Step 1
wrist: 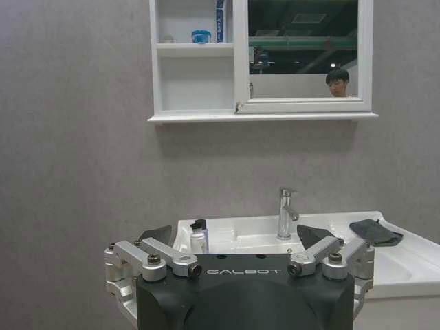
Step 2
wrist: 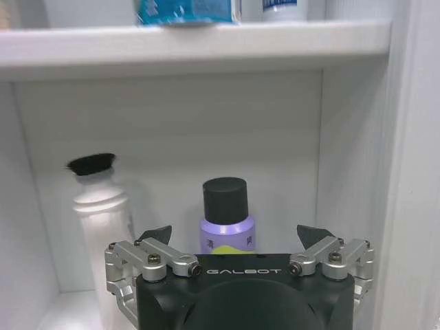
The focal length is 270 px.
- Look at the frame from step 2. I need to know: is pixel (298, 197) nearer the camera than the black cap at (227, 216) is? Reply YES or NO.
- NO
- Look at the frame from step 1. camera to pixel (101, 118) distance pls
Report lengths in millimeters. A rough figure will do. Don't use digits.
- one thousand one millimetres
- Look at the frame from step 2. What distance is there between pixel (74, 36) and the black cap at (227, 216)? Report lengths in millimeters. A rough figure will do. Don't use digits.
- one hundred forty-seven millimetres
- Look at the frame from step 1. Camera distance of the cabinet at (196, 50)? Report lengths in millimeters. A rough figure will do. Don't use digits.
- nine hundred thirty-five millimetres
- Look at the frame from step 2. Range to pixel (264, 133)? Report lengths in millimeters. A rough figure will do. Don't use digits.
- two hundred fifty-three millimetres
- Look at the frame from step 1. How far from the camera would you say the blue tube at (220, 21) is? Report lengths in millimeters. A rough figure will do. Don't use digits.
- nine hundred fifty-six millimetres
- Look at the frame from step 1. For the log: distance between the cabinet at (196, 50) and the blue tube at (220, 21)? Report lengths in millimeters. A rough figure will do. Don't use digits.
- one hundred forty-four millimetres
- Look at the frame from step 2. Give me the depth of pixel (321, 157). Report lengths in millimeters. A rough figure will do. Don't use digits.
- two hundred fifty-three millimetres
